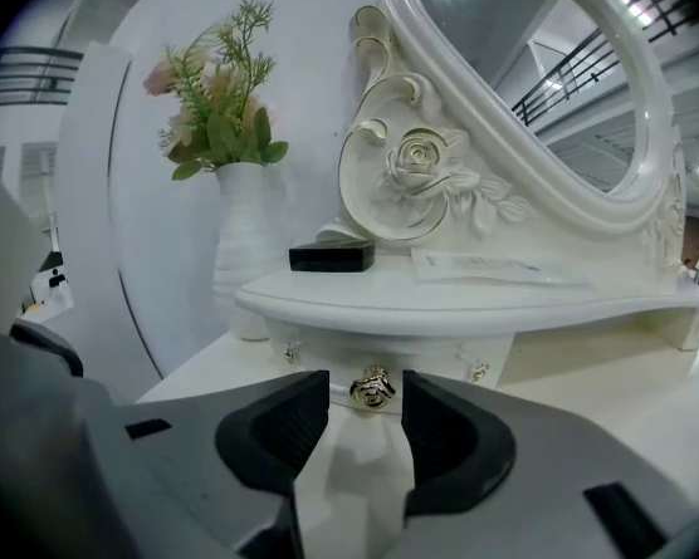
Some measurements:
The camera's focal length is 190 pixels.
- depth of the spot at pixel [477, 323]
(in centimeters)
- In this image, the depth of the spot at pixel [477, 323] is roughly 7.3cm.
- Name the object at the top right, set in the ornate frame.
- a mirror
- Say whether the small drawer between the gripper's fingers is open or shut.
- shut
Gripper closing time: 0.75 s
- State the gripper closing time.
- 0.75 s
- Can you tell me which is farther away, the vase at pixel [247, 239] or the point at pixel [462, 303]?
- From the camera's viewpoint, the farther of the vase at pixel [247, 239] and the point at pixel [462, 303] is the vase.
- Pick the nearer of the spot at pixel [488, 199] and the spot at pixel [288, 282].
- Out of the spot at pixel [488, 199] and the spot at pixel [288, 282], closest to the camera is the spot at pixel [288, 282].
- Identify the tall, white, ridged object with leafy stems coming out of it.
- a flower vase
